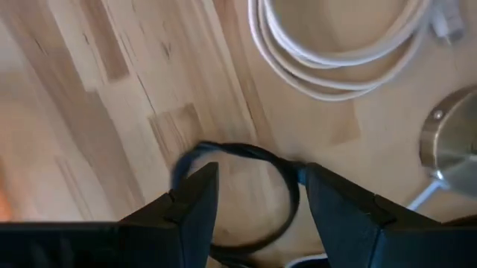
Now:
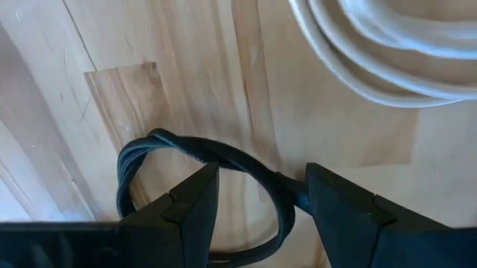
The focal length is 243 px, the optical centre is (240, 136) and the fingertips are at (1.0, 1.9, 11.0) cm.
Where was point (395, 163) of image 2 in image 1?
[351, 138]
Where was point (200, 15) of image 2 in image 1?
[216, 72]
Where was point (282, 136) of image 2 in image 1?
[277, 133]
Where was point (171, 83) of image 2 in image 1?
[203, 114]
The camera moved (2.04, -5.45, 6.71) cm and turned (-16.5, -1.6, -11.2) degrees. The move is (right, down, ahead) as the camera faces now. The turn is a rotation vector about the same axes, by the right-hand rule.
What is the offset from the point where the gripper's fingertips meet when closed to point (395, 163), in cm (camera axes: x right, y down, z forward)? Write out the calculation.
Same point in image 1: (351, 138)
Lens distortion: small
With the camera's turn undone = (351, 138) rotated by (16.5, 1.6, 11.2) degrees = (367, 90)
Shift in y = 90 - 163 = -73 px
Pixels from centre = 90 - 136 = -46 px
Depth = (focal length * move down - pixels from centre * move ahead) / shift = (243 * (-5.45) - (-46) * 6.71) / (-73) = (-1324.35 - (-308.66)) / (-73) = -1015.69 / (-73) = 13.9 cm
Right of the camera = (x - centre x) * depth / focal length = (395 - 240) * 13.9 / 243 = 8.9 cm
Down from the camera = (y - centre y) * depth / focal length = (163 - 136) * 13.9 / 243 = 1.5 cm
From the fingertips = (right, down, depth) - fingertips = (8.9, 1.5, 13.9) - (1.0, 1.9, 11.0) = (7.9, -0.4, 2.9) cm
Between the fingers? no
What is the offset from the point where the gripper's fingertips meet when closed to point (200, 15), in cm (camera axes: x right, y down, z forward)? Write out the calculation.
Same point in image 1: (216, 72)
Lens distortion: small
With the camera's turn undone = (216, 72) rotated by (16.5, 1.6, 11.2) degrees = (242, -14)
Shift in x = 242 - 200 = 42 px
Pixels from centre = 242 - 240 = 2 px
Depth = (focal length * move right - pixels from centre * move ahead) / shift = (243 * 2.04 - 2 * 6.71) / 42 = (495.72 - 13.42) / 42 = 482.3 / 42 = 11.5 cm
Right of the camera = (x - centre x) * depth / focal length = (200 - 240) * 11.5 / 243 = -1.9 cm
Down from the camera = (y - centre y) * depth / focal length = (15 - 136) * 11.5 / 243 = -5.7 cm
From the fingertips = (right, down, depth) - fingertips = (-1.9, -5.7, 11.5) - (1.0, 1.9, 11.0) = (-2.9, -7.6, 0.5) cm
Between the fingers? no
